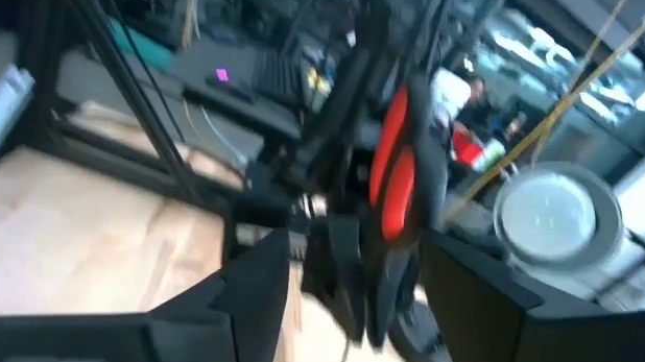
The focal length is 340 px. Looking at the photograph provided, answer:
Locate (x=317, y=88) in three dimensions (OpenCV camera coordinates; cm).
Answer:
(-1.4, -28.2, 102.6)

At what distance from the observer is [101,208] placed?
0.430 meters

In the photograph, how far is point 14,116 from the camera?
15.74 inches

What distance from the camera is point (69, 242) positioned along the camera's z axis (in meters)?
0.373

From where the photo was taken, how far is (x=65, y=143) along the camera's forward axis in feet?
1.507

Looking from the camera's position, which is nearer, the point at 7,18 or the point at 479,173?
the point at 7,18

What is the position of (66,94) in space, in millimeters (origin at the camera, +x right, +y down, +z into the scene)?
(-333, -113, 439)

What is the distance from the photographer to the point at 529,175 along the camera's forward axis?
0.387 meters

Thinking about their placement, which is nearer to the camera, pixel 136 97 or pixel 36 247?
pixel 36 247

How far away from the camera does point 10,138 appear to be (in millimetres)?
420

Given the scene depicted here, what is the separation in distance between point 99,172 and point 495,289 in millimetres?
538

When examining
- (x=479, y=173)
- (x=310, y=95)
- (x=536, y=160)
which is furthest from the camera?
(x=536, y=160)

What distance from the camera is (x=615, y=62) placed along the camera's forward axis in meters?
3.457

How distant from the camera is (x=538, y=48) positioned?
3417 millimetres

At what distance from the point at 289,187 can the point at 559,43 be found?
4.032m

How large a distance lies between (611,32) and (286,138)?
4078 mm

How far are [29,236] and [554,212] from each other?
564 mm

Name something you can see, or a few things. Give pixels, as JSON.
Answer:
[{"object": "scissors", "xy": [399, 166]}]
